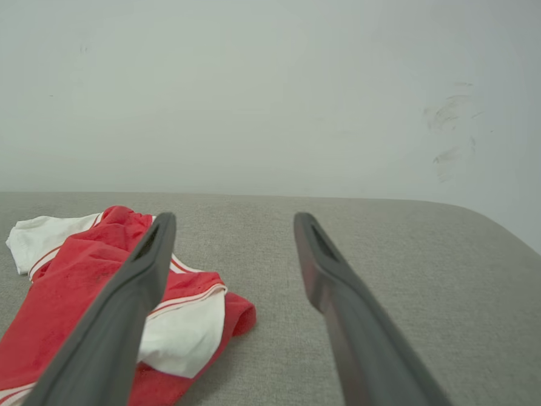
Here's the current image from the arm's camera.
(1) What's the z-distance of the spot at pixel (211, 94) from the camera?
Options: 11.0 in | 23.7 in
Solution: 23.7 in
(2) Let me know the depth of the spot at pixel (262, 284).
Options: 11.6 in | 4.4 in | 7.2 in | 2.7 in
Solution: 11.6 in
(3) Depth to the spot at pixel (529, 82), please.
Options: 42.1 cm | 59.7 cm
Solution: 59.7 cm
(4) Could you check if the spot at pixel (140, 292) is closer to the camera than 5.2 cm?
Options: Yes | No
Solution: No
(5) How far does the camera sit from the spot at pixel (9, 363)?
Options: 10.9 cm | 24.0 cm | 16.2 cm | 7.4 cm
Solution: 16.2 cm
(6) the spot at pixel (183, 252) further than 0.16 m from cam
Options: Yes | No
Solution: Yes
